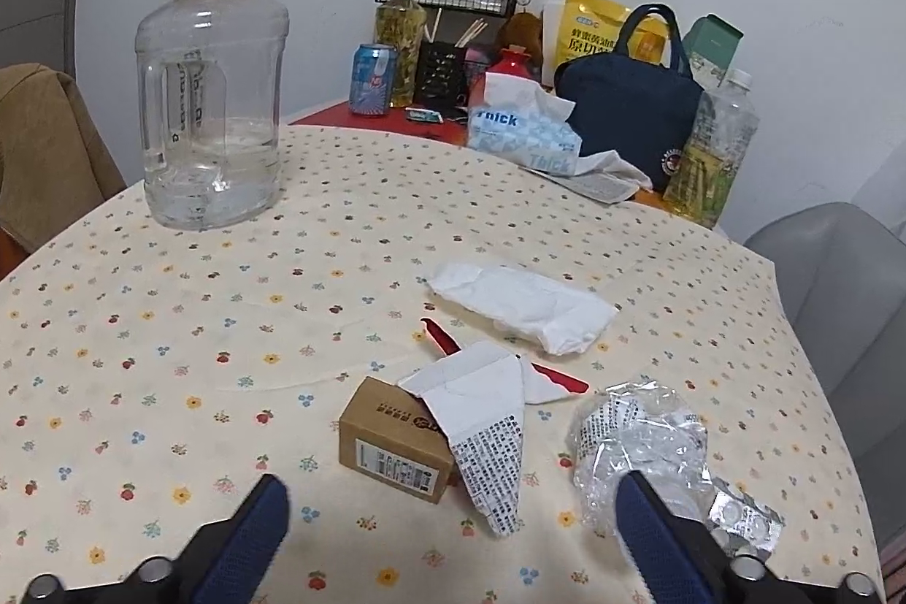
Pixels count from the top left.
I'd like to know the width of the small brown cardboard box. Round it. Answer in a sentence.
The span of the small brown cardboard box from edge to edge is 4 centimeters.
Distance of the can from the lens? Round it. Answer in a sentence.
The distance from the camera to the can comes out to 55 centimeters.
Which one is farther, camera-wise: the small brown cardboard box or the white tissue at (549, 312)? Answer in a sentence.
Between the white tissue at (549, 312) and the small brown cardboard box, the one that lies farther from the camera is the white tissue.
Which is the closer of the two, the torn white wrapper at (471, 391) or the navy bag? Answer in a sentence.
Of the torn white wrapper at (471, 391) and the navy bag, the camera is closer to the torn white wrapper.
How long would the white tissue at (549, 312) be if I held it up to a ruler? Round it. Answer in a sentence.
At full length, the white tissue at (549, 312) measures close to 10 centimeters.
